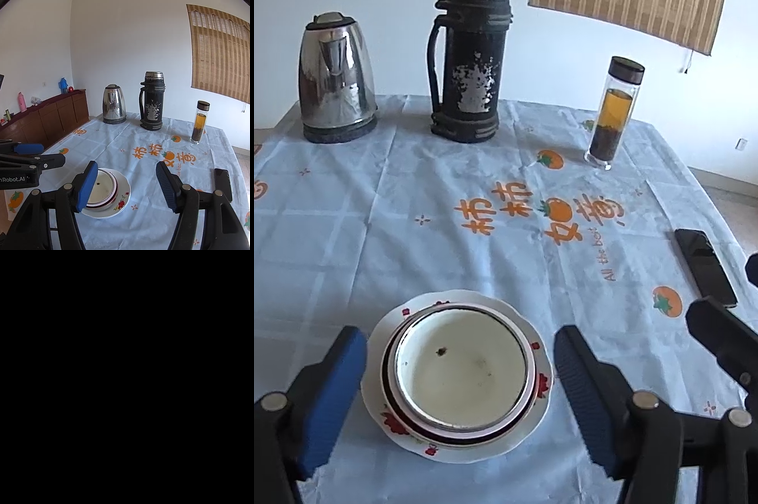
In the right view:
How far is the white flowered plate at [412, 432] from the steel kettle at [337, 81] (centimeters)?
Straight line: 58.5 centimeters.

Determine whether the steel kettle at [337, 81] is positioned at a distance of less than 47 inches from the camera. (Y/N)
Y

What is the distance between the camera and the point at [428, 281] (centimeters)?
Around 41.6 centimeters.

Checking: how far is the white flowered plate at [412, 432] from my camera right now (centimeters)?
Roughly 22.8 centimeters.

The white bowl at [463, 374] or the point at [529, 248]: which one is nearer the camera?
The white bowl at [463, 374], I think.

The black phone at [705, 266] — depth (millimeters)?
The depth is 512 millimeters.

